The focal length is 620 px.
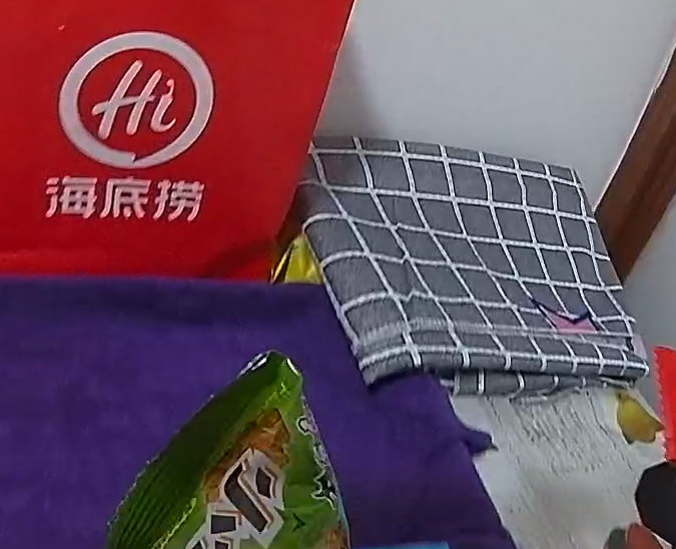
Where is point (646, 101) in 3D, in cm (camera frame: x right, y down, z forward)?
(36.6, -22.7, 65.6)

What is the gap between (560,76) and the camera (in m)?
0.595

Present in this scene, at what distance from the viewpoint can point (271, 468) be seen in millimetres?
95

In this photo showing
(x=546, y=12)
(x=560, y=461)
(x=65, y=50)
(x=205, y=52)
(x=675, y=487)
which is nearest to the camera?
(x=675, y=487)

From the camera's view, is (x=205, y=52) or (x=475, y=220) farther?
(x=475, y=220)

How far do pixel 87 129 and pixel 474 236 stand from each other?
13.32 inches

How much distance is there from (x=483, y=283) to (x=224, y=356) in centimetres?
21.9

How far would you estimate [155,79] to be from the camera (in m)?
0.319

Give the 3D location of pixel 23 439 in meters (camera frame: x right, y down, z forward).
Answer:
(-0.168, 0.082, 0.291)

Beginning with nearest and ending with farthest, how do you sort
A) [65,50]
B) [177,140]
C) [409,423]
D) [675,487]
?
1. [675,487]
2. [65,50]
3. [177,140]
4. [409,423]

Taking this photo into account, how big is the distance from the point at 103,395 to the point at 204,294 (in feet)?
0.323

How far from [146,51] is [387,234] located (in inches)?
9.26

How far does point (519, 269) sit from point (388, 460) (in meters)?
0.250

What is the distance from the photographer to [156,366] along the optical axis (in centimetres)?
36.7

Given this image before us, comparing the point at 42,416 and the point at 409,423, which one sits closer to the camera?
the point at 42,416

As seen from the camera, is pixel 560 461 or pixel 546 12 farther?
pixel 546 12

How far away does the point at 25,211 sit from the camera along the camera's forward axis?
337 mm

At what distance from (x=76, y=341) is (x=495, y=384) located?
0.299 meters

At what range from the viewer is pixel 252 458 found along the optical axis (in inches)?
3.76

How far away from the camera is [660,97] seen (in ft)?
2.112

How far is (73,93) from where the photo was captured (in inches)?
12.02

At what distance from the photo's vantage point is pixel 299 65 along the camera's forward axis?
1.149 ft

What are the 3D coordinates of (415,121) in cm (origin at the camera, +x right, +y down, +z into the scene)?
(7.4, -14.6, 56.7)
